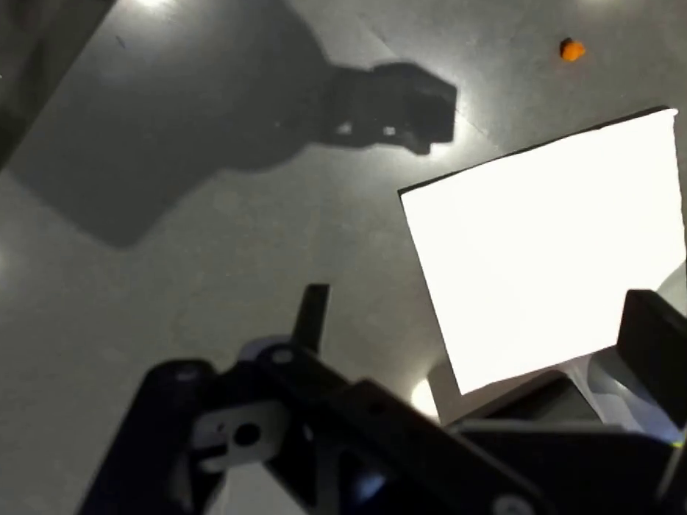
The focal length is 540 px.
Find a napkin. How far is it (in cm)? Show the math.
Position in the image: (549, 243)
Edges: (429, 291), (681, 213)
Size in pixels = √((681 − 429)² + (291 − 213)²) = 264 px
Actual size ≈ 16.1 cm
Depth = focal length × actual size / size in pixels = 540 × 16.1 / 264 = 32.9 cm
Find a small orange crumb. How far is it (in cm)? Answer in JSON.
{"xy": [573, 49], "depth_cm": 28.3}
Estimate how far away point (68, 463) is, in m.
0.36
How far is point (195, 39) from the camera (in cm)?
26.9
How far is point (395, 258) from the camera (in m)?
0.33
